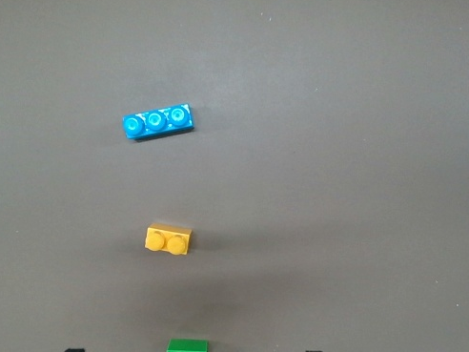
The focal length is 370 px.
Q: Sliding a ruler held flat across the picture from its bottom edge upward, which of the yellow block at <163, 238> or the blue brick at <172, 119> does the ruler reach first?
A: The yellow block
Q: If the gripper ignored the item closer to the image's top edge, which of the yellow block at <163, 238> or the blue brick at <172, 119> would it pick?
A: The yellow block
